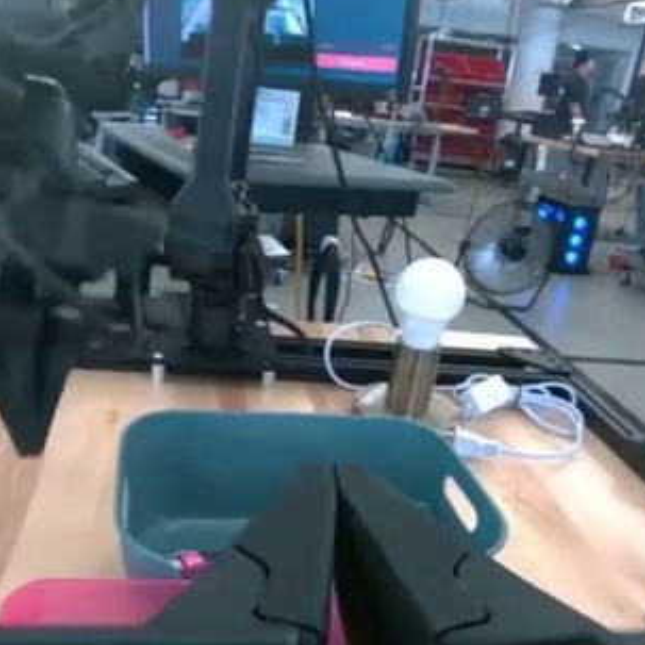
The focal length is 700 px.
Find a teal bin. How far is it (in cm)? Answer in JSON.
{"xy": [211, 462], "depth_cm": 43.7}
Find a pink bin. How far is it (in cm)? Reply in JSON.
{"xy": [56, 601], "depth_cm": 30.3}
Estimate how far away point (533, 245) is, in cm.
351.5
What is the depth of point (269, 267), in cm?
67.2
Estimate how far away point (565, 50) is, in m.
4.238
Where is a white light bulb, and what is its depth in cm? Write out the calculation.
Pixel: (428, 292)
Endpoints: (431, 258), (431, 350)
Span in pixels = 350 - 258 = 92 px
True span: about 7.6 cm
Depth = focal length * true span / span in pixels = 700 * 7.6 / 92 = 57.8 cm
